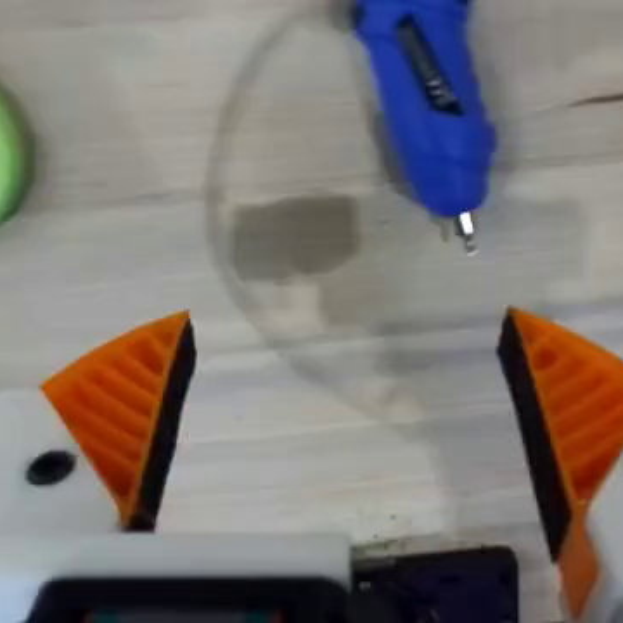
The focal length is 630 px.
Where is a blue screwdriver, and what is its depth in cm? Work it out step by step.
Pixel: (411, 32)
Opposite edges: (390, 131), (485, 112)
Size in pixels = √((485 - 390)² + (131 - 112)²) = 97 px
Actual size ≈ 4.5 cm
Distance = focal length · actual size / size in pixels = 630 · 4.5 / 97 = 29.2 cm
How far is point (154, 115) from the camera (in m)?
0.329
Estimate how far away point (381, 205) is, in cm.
34.7
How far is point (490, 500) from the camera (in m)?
0.407
